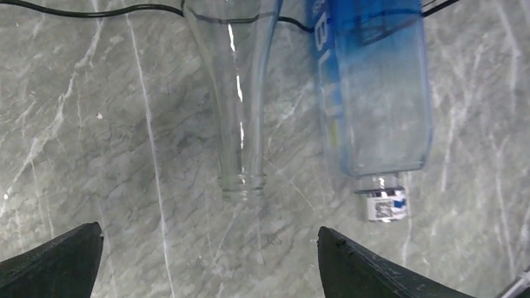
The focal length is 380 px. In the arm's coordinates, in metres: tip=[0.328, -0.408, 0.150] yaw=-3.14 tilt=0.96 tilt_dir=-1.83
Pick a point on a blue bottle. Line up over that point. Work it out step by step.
Blue bottle: pixel (364, 11)
Where the gripper would land: (152, 217)
Offset right in the image: about 0.119 m
Offset up in the image: about 0.137 m
Image right, in the arm's axes = (cos(yaw), sin(yaw)) = (cos(-3.14), sin(-3.14)) = (-1.000, -0.002)
Image up, in the arm's axes = (-sin(yaw), cos(yaw)) = (0.002, -1.000)
Move = offset right * image right + offset up * image up = 0.119 * (-1.000, -0.002) + 0.137 * (0.002, -1.000) = (-0.119, -0.137) m
Goal = tip + move = (0.328, -0.408) + (-0.119, -0.137) = (0.209, -0.545) m
Length of the move = sqrt((-0.119)^2 + (-0.137)^2) = 0.181 m
Already lined up (within 0.02 m)? 0.181 >= 0.02, so no
